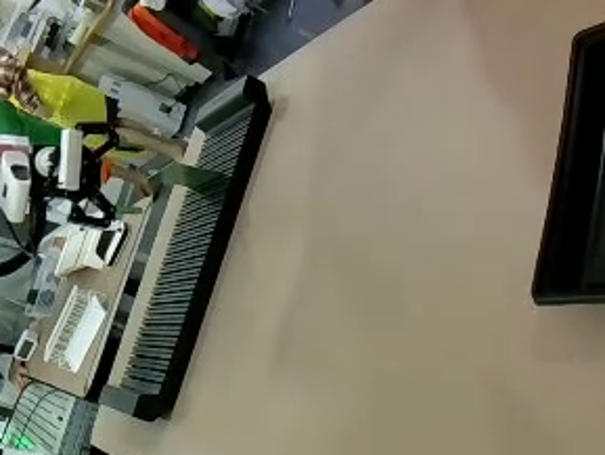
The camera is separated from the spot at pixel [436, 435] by forty-nine centimetres.
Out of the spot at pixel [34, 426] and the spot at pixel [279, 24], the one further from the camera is the spot at pixel [279, 24].
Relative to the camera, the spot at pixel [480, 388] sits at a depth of forty-seven centimetres.
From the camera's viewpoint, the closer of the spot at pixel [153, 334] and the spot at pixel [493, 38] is the spot at pixel [493, 38].
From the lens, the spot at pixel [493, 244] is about fifty-three centimetres away.
